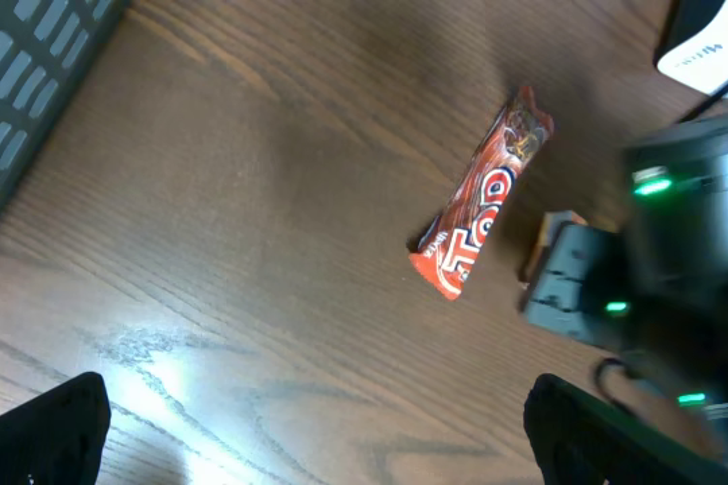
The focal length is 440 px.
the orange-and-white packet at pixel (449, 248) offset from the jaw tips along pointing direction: 0.224 m.
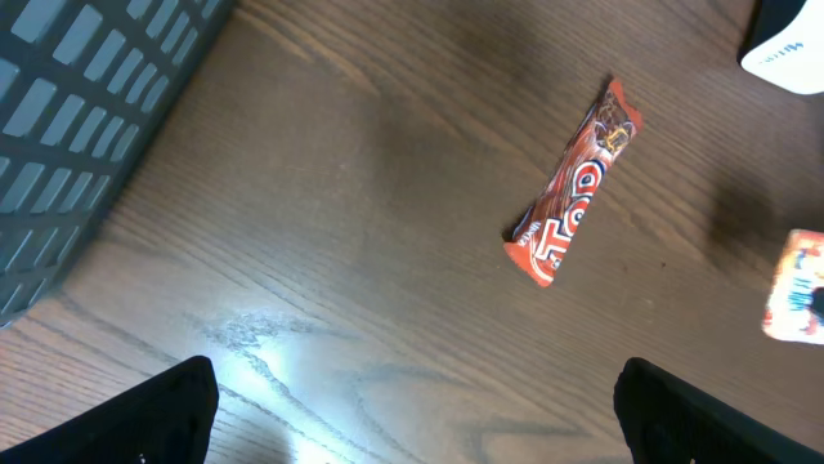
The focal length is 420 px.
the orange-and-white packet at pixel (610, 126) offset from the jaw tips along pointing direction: 0.286 m.
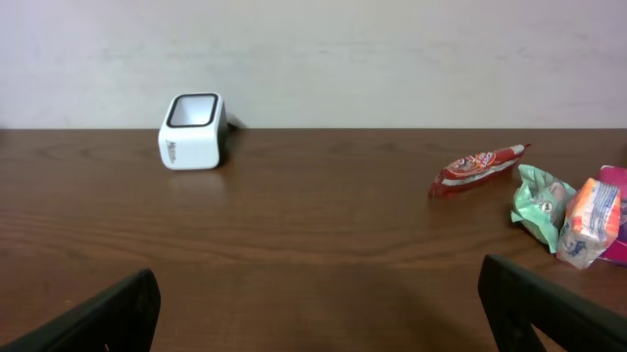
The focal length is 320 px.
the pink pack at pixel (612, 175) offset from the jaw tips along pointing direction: 0.253 m.
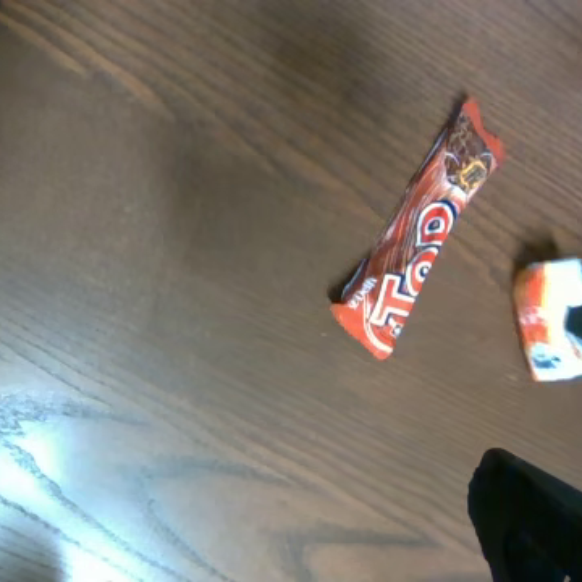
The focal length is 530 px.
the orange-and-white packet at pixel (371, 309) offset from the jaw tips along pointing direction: 0.222 m.
